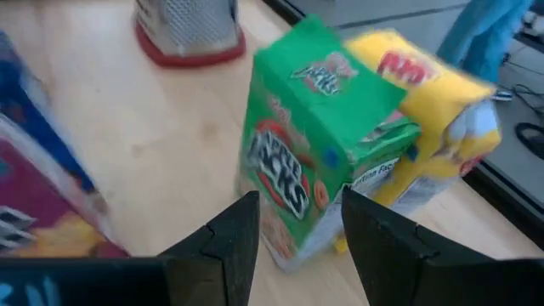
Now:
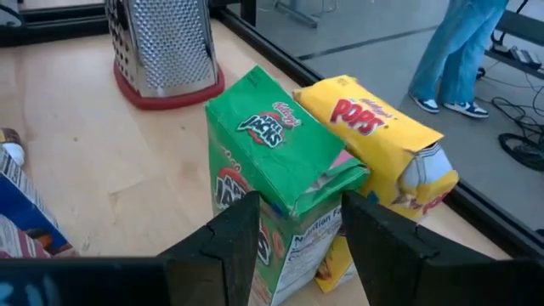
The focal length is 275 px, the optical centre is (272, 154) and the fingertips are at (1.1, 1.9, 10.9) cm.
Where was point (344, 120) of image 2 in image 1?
[392, 72]
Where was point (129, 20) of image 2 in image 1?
out of view
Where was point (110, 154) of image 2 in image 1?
[131, 108]
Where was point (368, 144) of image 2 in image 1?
[416, 96]
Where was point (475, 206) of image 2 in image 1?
[497, 186]
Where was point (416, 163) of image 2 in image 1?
[465, 114]
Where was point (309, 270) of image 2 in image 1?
[336, 232]
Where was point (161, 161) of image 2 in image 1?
[181, 119]
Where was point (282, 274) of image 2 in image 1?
[316, 229]
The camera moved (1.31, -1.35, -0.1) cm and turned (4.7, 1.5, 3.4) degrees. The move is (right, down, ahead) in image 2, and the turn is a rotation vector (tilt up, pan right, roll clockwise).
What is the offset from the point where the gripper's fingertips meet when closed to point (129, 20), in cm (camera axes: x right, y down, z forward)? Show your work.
Same point in image 1: out of view, so can't triangulate
Depth ≈ 24.5 cm
Right of the camera ≈ -12.9 cm
Down from the camera ≈ -12.1 cm
From the fingertips = (right, down, depth) - fingertips = (-12.9, -12.1, 24.5) - (1.1, 1.9, 10.9) = (-14.0, -14.0, 13.6) cm
Is that point where the fingertips would close? no
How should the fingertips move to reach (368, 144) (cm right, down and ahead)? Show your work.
Same point in image 1: (416, 96)
Lens distortion: small
Corrected for the turn = (416, 96) rotated by (-4.7, -1.5, -3.4) degrees = (402, 112)
Disparity in x = 402 - 368 = 34 px
Pixels from centre = 402 - 272 = 130 px
Depth = (focal length · move right - pixels from centre · move ahead) / disparity = (275 · 1.31 - 130 · (-0.1)) / 34 = (360.25 - (-13)) / 34 = 373.25 / 34 = 11.0 cm
Right of the camera = (x - centre x) · depth / focal length = (368 - 272) · 11.0 / 275 = 3.8 cm
Down from the camera = (y - centre y) · depth / focal length = (144 - 154) · 11.0 / 275 = -0.4 cm
From the fingertips = (right, down, depth) - fingertips = (3.8, -0.4, 11.0) - (1.1, 1.9, 10.9) = (2.7, -2.3, 0.1) cm
Is that point where the fingertips would close? no
